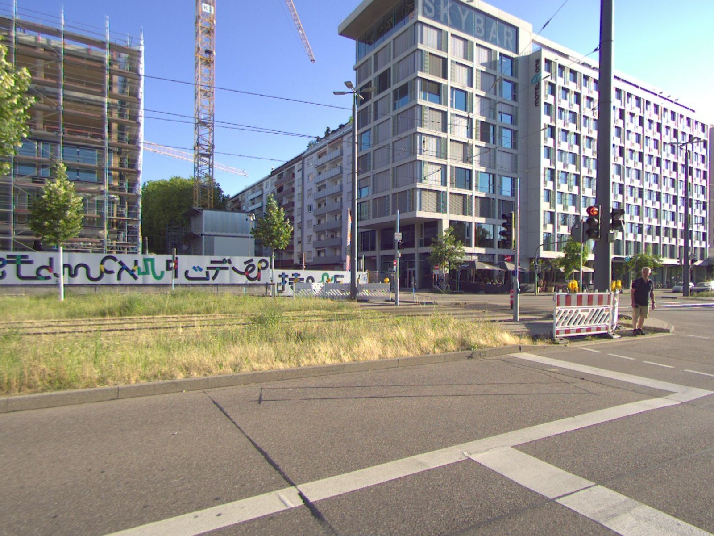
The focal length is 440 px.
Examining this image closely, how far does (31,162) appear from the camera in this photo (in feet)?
119

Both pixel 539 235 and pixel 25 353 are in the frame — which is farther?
pixel 539 235

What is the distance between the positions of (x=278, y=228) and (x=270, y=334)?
15620 millimetres

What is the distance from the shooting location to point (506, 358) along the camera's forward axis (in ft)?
25.4

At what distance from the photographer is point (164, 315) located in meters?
14.7

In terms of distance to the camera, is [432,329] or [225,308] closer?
[432,329]

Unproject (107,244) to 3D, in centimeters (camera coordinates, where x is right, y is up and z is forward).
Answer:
(-2101, 185, 3705)

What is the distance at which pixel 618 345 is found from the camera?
29.6 ft

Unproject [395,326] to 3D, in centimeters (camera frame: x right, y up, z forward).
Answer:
(80, -117, 921)

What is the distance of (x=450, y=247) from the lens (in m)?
47.2

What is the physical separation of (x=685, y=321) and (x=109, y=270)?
105ft

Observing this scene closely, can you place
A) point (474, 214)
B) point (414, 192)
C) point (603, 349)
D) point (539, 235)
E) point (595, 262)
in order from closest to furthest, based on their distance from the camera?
point (603, 349) → point (595, 262) → point (414, 192) → point (474, 214) → point (539, 235)

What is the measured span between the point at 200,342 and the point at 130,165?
3508 centimetres

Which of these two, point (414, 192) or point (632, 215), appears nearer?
point (414, 192)

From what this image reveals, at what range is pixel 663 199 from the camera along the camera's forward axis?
253 ft

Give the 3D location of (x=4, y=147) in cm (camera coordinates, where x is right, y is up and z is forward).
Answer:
(-567, 187, 708)

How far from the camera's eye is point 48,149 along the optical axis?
36268 millimetres

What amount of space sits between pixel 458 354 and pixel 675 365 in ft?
11.8

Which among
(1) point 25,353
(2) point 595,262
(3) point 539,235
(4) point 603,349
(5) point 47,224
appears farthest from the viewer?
(3) point 539,235

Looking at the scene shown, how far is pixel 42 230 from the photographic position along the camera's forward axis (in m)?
19.3

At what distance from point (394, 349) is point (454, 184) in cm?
4850

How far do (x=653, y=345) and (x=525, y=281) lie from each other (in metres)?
44.5

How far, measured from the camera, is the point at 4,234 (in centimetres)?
3338
